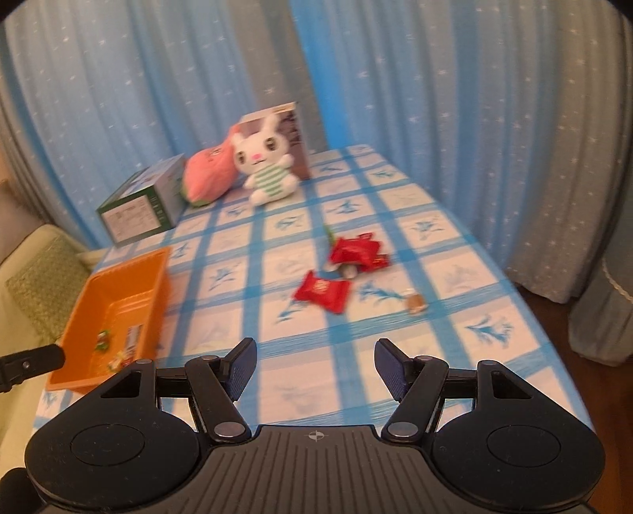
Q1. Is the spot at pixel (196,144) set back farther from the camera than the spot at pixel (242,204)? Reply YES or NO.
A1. YES

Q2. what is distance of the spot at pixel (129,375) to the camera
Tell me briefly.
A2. Estimated at 73 mm.

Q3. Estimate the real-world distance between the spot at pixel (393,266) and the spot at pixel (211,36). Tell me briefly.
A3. My estimate is 880 mm.

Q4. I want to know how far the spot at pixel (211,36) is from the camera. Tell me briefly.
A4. Depth: 659 mm.

